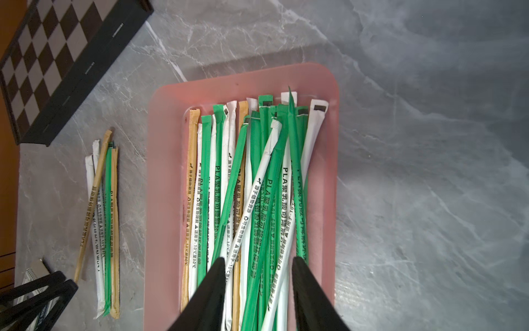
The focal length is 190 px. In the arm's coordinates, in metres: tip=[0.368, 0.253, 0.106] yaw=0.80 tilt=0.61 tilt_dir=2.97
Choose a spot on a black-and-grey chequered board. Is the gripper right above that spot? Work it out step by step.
Black-and-grey chequered board: at (63, 24)
Going straight down, the gripper lands at: (291, 225)
Gap right in the image ~ -0.327 m
Gap up in the image ~ 0.236 m
Image right, in the arm's axes = (cos(yaw), sin(yaw)) = (cos(0.80), sin(0.80)) = (0.697, 0.717)
Image up, in the arm's axes = (-sin(yaw), cos(yaw)) = (-0.717, 0.697)
Move = gap right * image right + gap up * image up = -0.327 * (0.697, 0.717) + 0.236 * (-0.717, 0.697) = (-0.397, -0.070) m
Goal = tip + move = (0.368, 0.253) + (-0.397, -0.070) = (-0.029, 0.183) m
Length of the move = sqrt((-0.397)**2 + (-0.070)**2) = 0.403 m
Lined up (within 0.02 m)? 0.403 >= 0.02, so no
